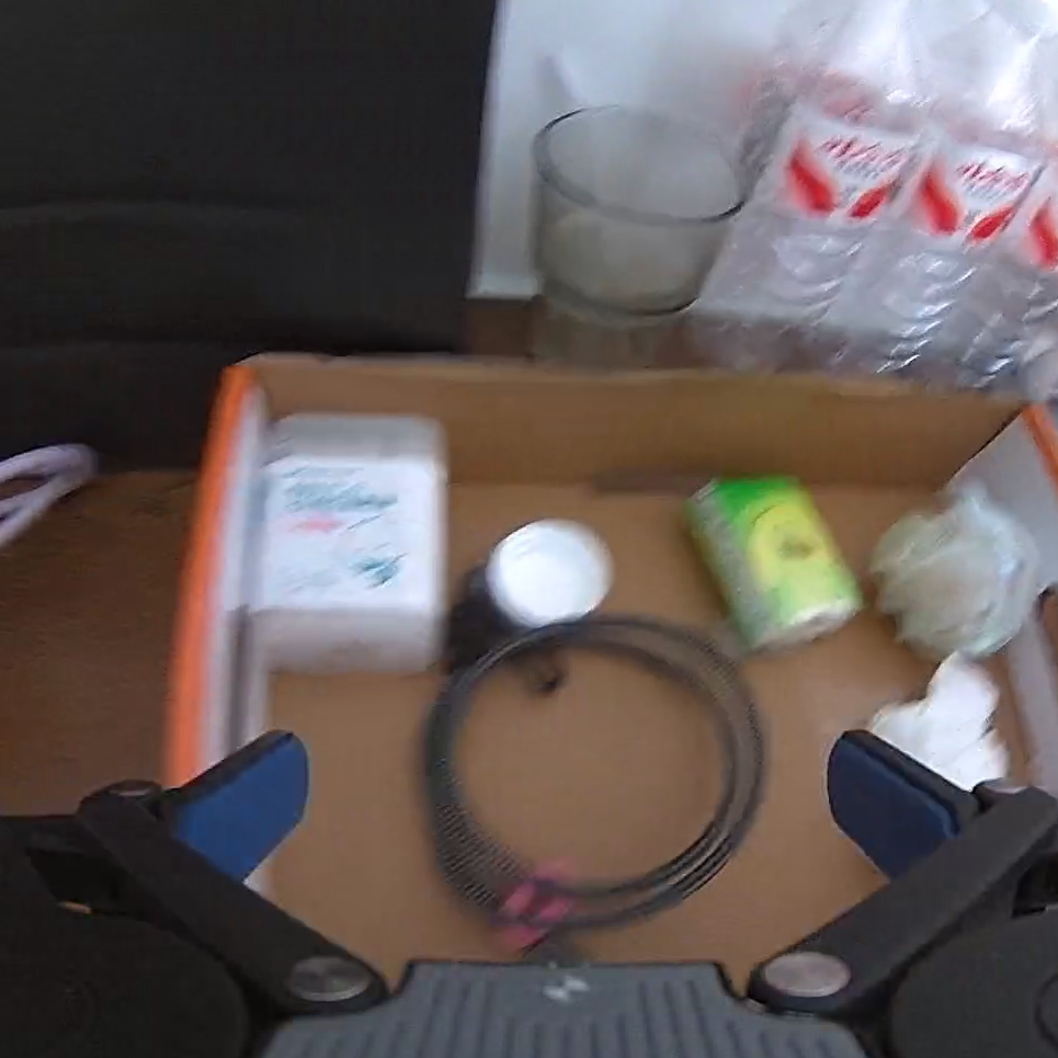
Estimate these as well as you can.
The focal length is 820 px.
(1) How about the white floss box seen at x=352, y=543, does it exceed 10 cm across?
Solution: No.
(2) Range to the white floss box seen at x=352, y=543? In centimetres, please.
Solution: 26.5 cm or so.
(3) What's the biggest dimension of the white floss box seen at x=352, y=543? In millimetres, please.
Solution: around 91 mm
